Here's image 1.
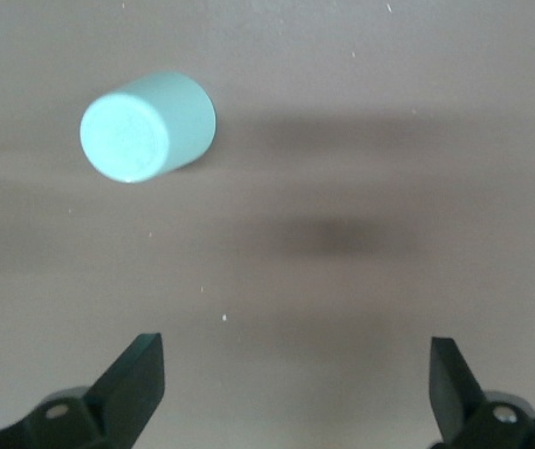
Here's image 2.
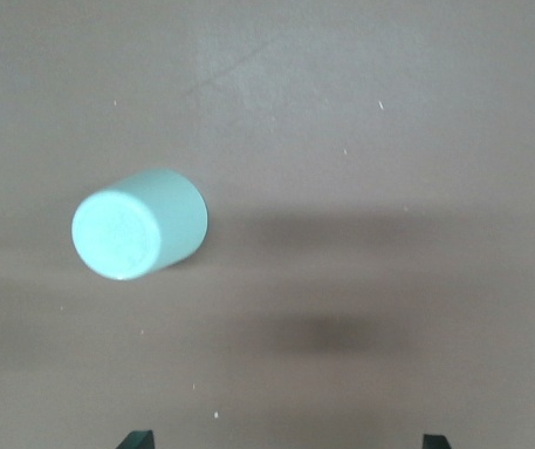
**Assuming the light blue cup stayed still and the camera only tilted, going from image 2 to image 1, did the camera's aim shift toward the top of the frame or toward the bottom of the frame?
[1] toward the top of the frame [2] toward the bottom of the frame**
2

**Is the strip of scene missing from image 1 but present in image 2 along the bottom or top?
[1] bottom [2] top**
2

